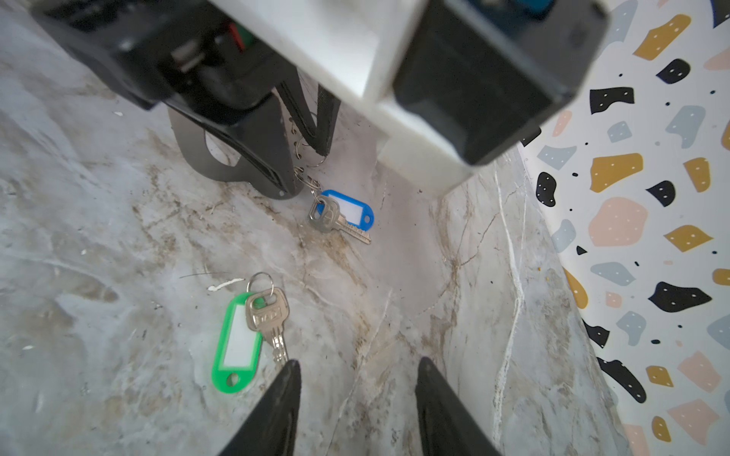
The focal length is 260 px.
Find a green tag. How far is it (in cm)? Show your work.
Pixel: (239, 342)
Opposite edges: (219, 338), (260, 347)
Span in the image = √((260 - 219)² + (347 - 338)²) = 42 px
True span ≈ 2.2 cm
Distance from the camera = focal length · true span / span in the image = 260 · 2.2 / 42 = 13.6 cm
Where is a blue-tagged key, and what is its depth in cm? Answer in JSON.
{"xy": [356, 211], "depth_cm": 20.8}
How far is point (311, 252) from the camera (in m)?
0.181
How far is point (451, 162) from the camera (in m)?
0.060
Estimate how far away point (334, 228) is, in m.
0.194
